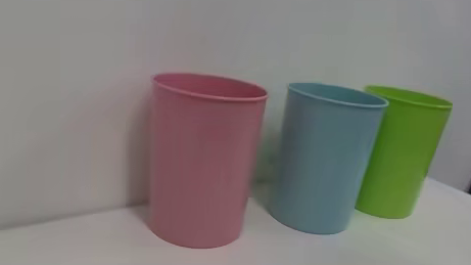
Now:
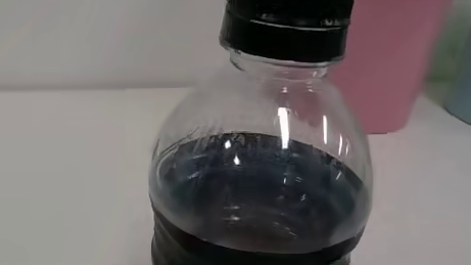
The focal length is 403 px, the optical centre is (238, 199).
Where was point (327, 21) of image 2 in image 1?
out of view
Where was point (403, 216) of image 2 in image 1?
out of view
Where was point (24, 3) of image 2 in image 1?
out of view
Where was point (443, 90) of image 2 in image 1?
[267, 191]
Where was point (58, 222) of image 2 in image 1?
out of view
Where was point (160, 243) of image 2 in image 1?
out of view
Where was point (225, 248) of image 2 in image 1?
out of view
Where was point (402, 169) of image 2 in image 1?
out of view
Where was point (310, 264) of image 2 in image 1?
out of view
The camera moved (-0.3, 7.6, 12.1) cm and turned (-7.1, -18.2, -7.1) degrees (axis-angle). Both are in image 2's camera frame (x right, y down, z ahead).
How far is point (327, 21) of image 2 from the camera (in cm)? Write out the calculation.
Same point in image 1: out of view, so can't triangulate
Depth: about 8.9 cm
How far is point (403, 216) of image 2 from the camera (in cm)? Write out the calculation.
Same point in image 1: out of view, so can't triangulate
Depth: about 31.9 cm
